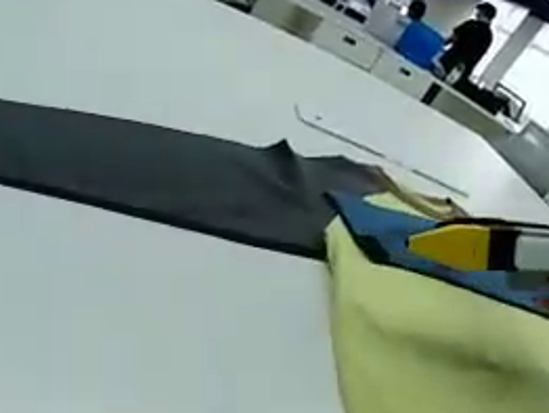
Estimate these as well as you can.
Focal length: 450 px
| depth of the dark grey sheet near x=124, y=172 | 28.6 centimeters. |
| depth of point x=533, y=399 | 25.9 centimeters. |
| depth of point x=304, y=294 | 26.5 centimeters. |
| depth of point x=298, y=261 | 29.4 centimeters. |
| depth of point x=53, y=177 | 24.8 centimeters. |
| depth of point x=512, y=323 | 34.2 centimeters. |
